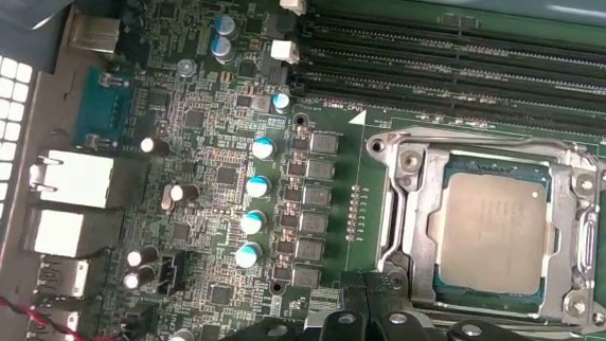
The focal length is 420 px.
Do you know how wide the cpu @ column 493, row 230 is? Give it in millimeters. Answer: Looks like 45 mm.
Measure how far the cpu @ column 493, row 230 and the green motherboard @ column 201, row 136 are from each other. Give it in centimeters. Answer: Somewhere around 12.1 cm.
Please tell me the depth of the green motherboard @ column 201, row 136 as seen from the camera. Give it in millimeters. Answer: About 172 mm.
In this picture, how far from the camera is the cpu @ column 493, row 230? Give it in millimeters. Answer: Approximately 160 mm.
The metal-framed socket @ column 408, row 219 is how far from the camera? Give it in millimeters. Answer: Roughly 163 mm from the viewpoint.
